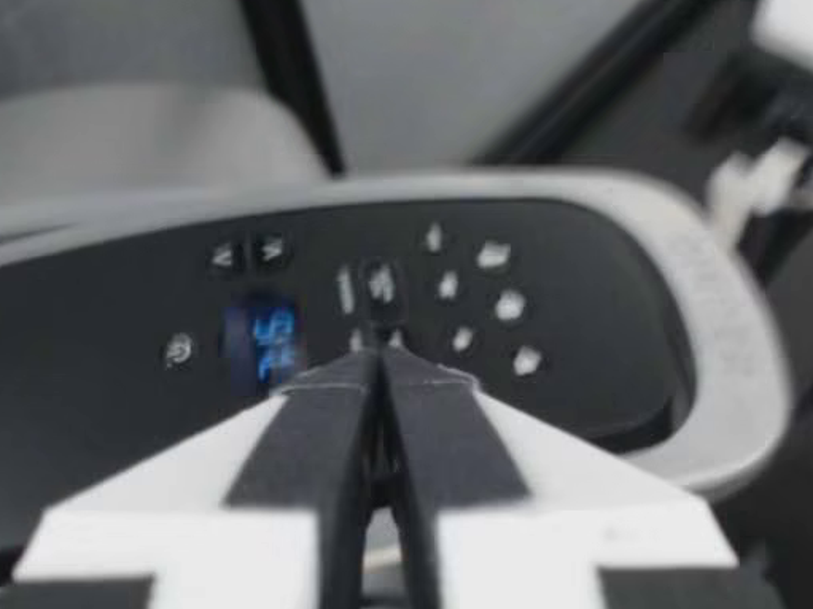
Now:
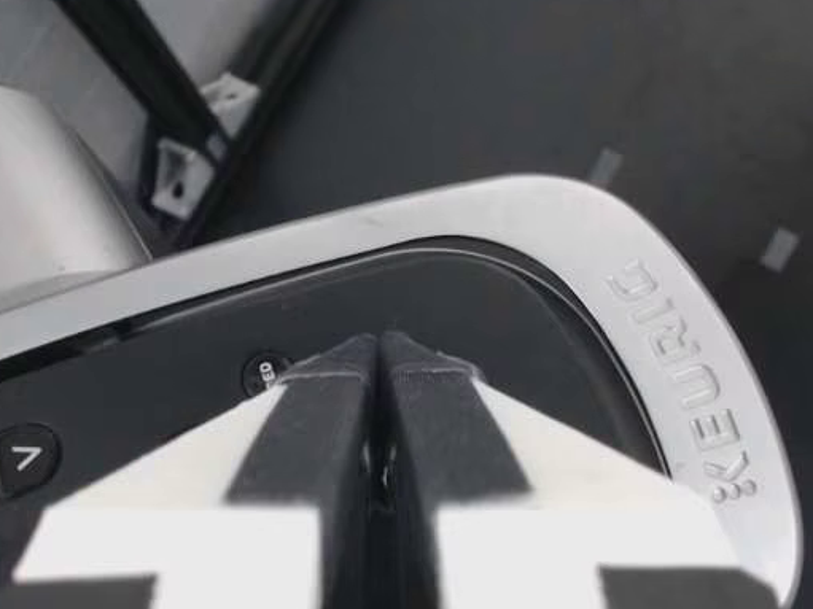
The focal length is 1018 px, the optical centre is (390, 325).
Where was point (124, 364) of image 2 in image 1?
[345, 219]
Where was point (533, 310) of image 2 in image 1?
[614, 243]
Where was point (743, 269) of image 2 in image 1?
[792, 505]
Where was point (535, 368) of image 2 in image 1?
[611, 272]
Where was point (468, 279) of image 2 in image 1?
[574, 218]
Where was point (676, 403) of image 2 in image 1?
[705, 316]
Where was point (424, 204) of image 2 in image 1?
[551, 178]
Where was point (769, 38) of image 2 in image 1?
out of view
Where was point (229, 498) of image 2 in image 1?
on the gripper
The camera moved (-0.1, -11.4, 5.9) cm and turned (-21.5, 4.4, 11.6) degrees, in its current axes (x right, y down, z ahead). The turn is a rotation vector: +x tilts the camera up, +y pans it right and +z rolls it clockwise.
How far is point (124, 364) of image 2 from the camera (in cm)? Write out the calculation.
Same point in image 1: (345, 219)
Lens distortion: small
Corrected for the turn = (345, 219) rotated by (21.5, -4.4, -11.6) degrees = (190, -181)
Shift in y = -181 - 364 = -545 px
Pixels from centre = -181 - 325 = -506 px
Depth = (focal length * move down - pixels from centre * move ahead) / shift = (1018 * (-11.4) - (-506) * 5.9) / (-545) = (-11605.2 - (-2985.4)) / (-545) = -8619.8 / (-545) = 15.8 cm
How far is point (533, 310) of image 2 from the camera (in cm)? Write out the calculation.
Same point in image 1: (614, 243)
Lens distortion: small
Corrected for the turn = (614, 243) rotated by (21.5, -4.4, -11.6) degrees = (489, -209)
Shift in y = -209 - 310 = -519 px
Pixels from centre = -209 - 325 = -534 px
Depth = (focal length * move down - pixels from centre * move ahead) / shift = (1018 * (-11.4) - (-534) * 5.9) / (-519) = (-11605.2 - (-3150.6)) / (-519) = -8454.6 / (-519) = 16.3 cm
